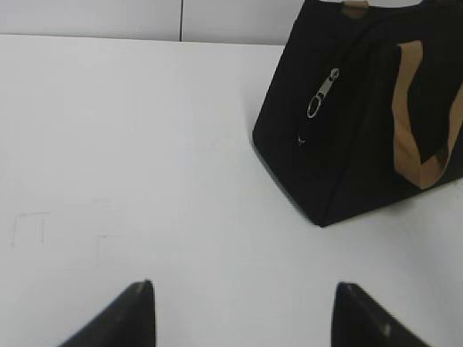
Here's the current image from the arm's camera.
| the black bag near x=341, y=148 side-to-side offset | 87 mm to the right |
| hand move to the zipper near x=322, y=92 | 69 mm to the right, 26 mm up, 285 mm forward |
